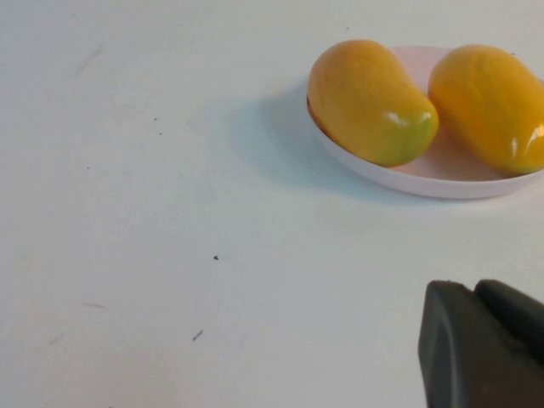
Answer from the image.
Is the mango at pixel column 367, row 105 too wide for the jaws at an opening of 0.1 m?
no

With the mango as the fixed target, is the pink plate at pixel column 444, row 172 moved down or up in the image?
up

